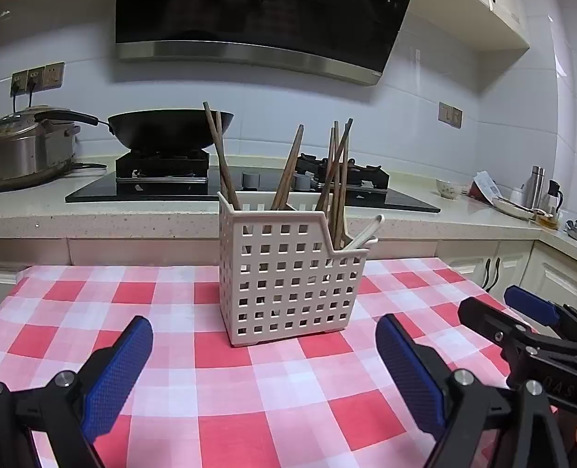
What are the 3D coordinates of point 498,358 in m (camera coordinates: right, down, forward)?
(0.281, 0.158, 0.275)

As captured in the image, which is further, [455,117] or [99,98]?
[455,117]

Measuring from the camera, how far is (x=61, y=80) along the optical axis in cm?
66.5

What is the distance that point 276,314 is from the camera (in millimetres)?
283

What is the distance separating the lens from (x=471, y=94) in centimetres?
115.2

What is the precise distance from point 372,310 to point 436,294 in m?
0.146

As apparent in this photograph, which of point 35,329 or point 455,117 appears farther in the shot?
point 455,117

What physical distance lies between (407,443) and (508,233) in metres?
0.733

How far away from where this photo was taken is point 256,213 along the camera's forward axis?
234mm

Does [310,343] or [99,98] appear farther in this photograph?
[99,98]

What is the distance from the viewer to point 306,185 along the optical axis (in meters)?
0.552

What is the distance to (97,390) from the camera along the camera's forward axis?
0.181ft

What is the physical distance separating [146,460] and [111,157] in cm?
96.0

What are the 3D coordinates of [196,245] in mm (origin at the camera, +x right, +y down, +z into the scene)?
(-142, 18, 429)

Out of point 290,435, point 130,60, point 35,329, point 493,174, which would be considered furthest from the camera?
point 493,174

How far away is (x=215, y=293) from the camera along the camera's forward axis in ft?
1.236

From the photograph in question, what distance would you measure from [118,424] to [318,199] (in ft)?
1.028

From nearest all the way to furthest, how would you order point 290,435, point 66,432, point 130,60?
point 66,432, point 290,435, point 130,60

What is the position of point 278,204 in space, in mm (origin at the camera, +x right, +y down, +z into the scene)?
(-11, -33, 318)

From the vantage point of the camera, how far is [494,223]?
0.656m

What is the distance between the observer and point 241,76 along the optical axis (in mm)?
873

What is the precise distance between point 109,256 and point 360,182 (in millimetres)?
600

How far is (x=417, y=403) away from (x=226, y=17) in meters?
0.933
